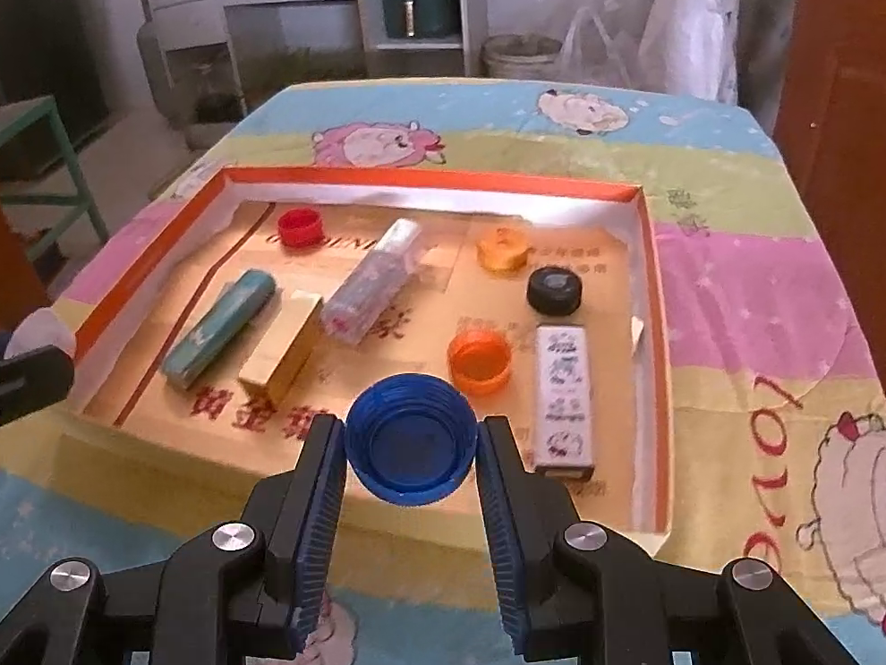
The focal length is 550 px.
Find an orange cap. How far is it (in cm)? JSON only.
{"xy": [477, 355], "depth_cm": 25.5}
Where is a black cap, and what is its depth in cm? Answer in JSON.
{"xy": [557, 291], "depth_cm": 27.8}
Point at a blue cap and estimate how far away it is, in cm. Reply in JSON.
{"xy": [413, 428], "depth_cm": 12.3}
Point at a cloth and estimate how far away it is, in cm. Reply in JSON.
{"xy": [790, 468], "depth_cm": 20.0}
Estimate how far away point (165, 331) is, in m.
0.30
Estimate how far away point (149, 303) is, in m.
0.32
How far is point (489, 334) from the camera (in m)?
0.26
